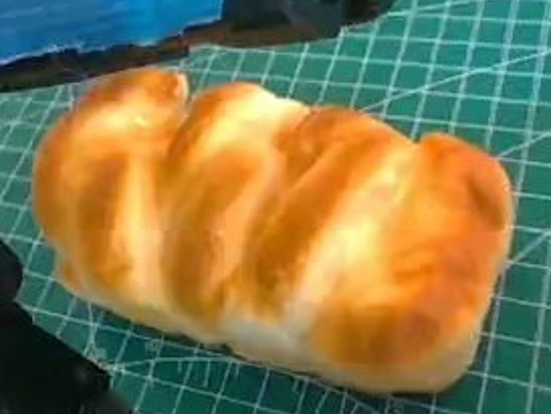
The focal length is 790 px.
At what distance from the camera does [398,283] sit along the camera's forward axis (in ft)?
0.515

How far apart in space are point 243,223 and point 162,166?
0.084ft

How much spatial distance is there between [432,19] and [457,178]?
0.292 ft

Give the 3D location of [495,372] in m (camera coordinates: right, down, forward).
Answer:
(0.048, 0.036, 0.178)

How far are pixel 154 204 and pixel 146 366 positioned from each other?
45 millimetres

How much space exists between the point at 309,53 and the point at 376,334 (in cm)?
11.1

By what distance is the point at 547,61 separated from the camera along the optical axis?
219 mm

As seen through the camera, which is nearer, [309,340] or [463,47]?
[309,340]

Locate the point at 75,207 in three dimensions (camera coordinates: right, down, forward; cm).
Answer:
(-4.6, 0.0, 18.0)

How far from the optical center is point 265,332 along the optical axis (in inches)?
6.45

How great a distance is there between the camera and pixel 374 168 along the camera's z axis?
164 millimetres

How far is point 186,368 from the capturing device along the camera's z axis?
0.637ft

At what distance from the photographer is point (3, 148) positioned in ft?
0.806

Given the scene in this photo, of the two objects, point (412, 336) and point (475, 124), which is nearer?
point (412, 336)

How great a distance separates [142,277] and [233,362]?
0.035 metres

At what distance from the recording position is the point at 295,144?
174 millimetres

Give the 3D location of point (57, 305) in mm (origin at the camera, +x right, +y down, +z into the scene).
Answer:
(-59, 27, 211)

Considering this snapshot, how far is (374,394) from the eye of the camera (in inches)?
7.13

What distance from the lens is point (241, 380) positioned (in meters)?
0.190

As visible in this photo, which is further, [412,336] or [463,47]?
[463,47]

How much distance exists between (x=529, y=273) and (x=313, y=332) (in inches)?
2.36
